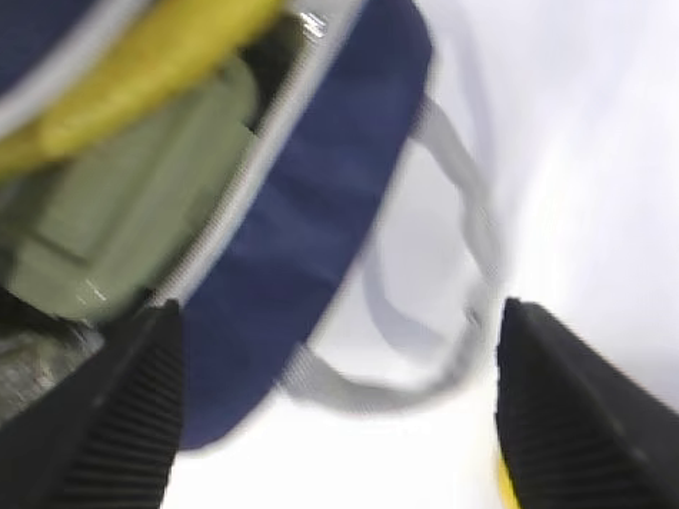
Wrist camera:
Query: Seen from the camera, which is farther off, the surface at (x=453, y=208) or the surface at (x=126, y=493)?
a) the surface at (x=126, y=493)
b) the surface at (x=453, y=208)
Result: b) the surface at (x=453, y=208)
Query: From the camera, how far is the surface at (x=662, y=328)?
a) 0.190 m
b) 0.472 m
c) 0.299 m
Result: c) 0.299 m
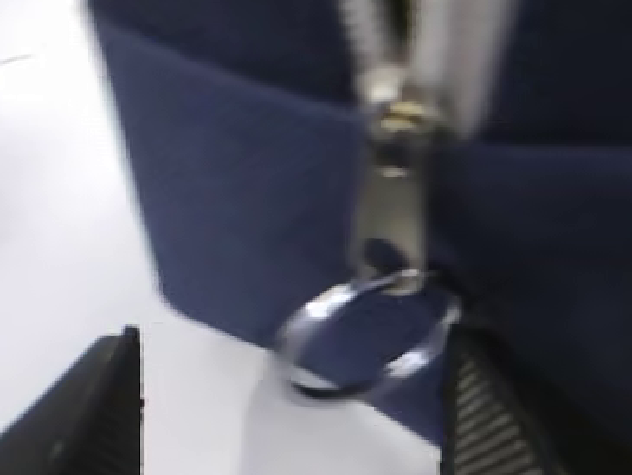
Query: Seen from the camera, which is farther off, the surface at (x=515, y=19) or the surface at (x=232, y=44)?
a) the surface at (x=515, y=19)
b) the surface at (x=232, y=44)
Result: b) the surface at (x=232, y=44)
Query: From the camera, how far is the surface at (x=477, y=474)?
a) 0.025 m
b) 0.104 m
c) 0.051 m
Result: b) 0.104 m
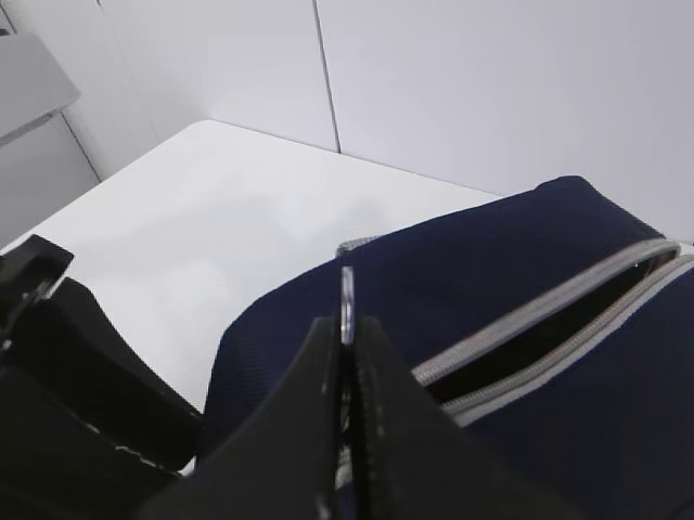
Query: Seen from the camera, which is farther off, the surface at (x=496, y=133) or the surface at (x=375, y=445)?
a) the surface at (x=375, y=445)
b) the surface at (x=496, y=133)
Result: b) the surface at (x=496, y=133)
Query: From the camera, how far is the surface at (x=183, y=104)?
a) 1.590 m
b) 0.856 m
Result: b) 0.856 m
